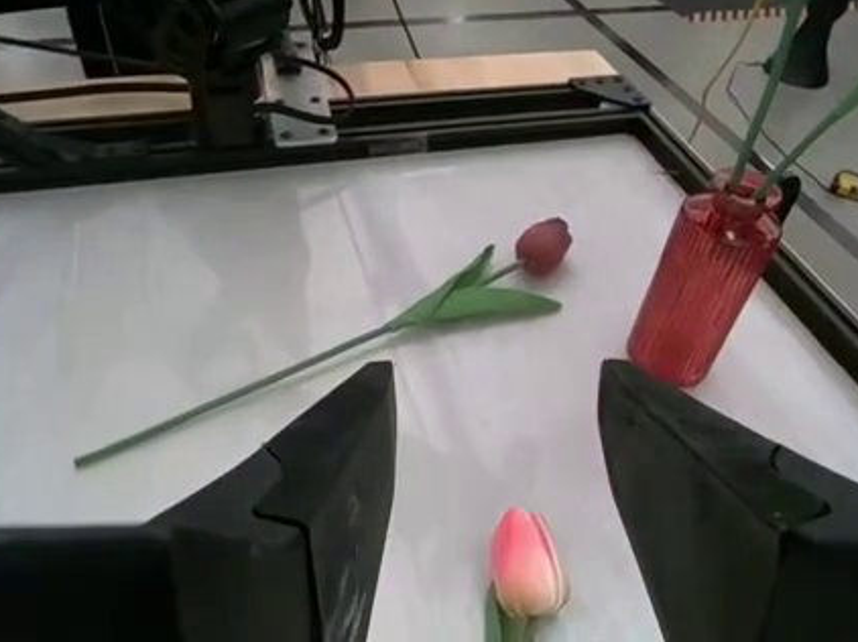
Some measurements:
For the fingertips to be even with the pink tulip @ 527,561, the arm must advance 12.4 centimetres.
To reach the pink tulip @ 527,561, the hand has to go right.
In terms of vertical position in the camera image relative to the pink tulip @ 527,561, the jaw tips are further up.
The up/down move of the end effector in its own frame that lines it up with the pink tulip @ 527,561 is 15.5 centimetres down.
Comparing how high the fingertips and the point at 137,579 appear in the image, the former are higher.
